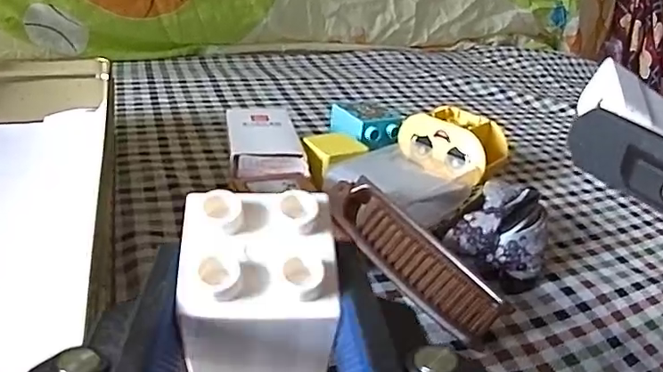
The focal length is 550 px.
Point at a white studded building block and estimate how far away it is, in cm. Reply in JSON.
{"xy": [259, 282], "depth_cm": 10.0}
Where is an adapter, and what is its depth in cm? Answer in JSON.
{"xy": [634, 95], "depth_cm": 13.8}
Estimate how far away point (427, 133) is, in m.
0.31
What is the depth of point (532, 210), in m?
0.23
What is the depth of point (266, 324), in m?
0.10
